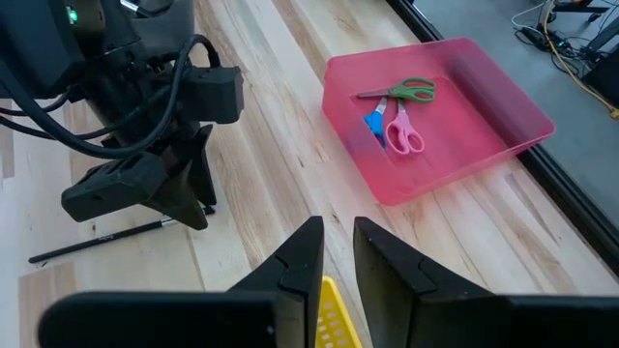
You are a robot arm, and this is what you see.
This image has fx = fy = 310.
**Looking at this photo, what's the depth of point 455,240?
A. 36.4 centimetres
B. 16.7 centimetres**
A. 36.4 centimetres

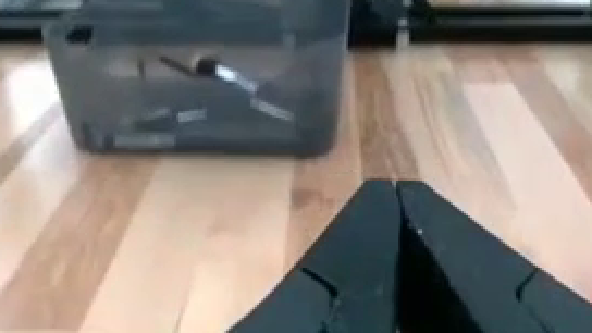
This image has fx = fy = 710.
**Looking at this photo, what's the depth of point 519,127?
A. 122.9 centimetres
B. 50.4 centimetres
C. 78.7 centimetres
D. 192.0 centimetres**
B. 50.4 centimetres

